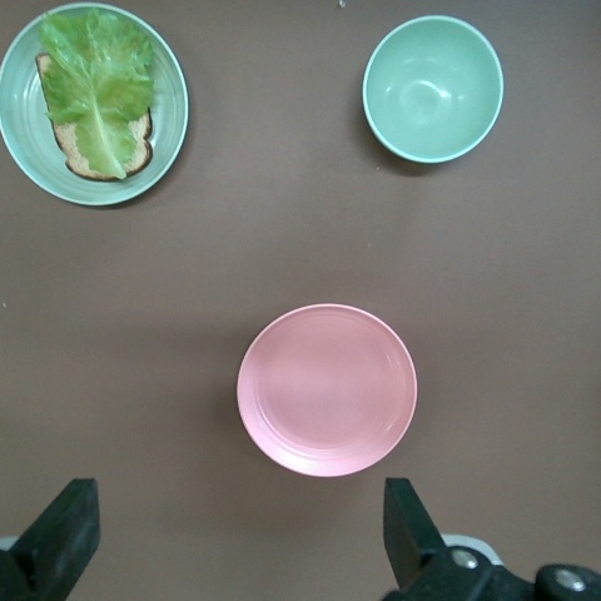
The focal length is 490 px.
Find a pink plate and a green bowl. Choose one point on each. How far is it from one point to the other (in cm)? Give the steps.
Pink plate: at (326, 376), depth ≈ 55.7 cm
Green bowl: at (435, 74), depth ≈ 49.7 cm
Difference in the image plane ≈ 33.7 cm
Depth difference = 55.7 - 49.7 = 6.0 cm
Straight-line distance = √(difference in the image plane² + depth difference²) = √(33.7² + 6.0²) = 34.2 cm
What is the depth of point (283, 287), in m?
0.546
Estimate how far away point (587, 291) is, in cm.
53.8
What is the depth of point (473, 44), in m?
0.477
